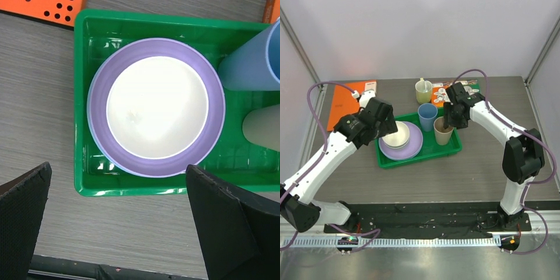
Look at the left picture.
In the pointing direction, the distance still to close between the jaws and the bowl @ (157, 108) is 18.4 centimetres.
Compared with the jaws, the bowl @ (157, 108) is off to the right.
